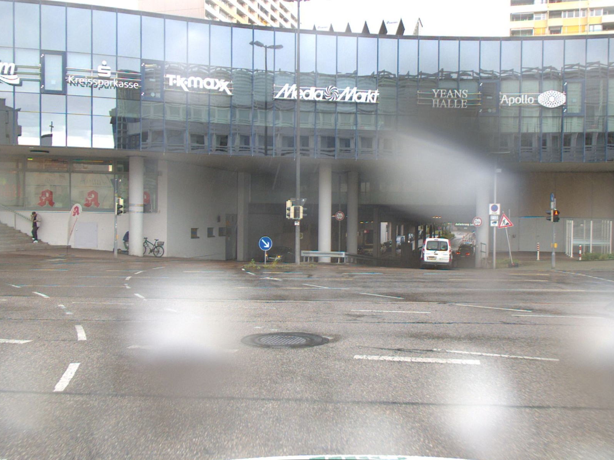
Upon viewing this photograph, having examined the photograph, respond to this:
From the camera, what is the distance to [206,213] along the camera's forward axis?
143 ft

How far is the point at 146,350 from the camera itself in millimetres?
7855

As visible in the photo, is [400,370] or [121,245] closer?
[400,370]

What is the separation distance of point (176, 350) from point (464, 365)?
3508 millimetres

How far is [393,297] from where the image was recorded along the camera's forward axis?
44.9ft

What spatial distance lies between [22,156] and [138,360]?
3267 cm

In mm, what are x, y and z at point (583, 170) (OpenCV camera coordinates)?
(19039, -3921, 42140)

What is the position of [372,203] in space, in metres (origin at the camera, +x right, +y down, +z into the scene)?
(5.12, -1.95, 48.36)

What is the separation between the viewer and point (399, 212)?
56.5 meters

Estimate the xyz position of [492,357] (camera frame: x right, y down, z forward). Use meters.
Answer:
(2.21, 1.45, 7.33)

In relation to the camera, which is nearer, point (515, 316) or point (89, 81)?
point (515, 316)

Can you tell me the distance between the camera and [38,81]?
31.4 meters

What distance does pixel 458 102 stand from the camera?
35.9m

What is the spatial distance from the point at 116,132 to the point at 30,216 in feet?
27.4

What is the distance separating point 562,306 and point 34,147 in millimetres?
27592

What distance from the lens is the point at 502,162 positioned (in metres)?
37.4

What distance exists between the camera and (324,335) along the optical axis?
8918 millimetres

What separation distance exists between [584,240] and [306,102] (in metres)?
19.1

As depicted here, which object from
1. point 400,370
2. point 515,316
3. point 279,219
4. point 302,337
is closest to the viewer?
point 400,370

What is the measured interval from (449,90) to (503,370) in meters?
30.9

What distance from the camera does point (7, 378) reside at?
20.9 ft

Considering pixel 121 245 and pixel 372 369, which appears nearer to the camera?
pixel 372 369

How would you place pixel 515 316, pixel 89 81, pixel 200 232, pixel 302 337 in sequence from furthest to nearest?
1. pixel 200 232
2. pixel 89 81
3. pixel 515 316
4. pixel 302 337
